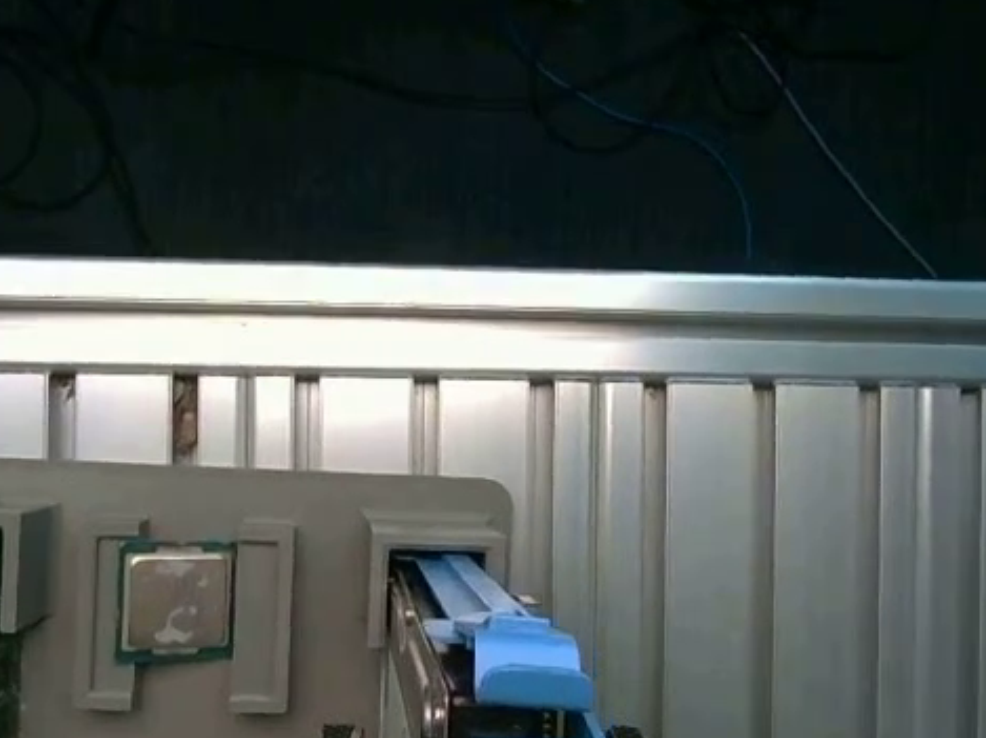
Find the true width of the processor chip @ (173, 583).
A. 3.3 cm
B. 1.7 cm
A
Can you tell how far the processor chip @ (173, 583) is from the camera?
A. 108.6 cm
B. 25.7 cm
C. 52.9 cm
B
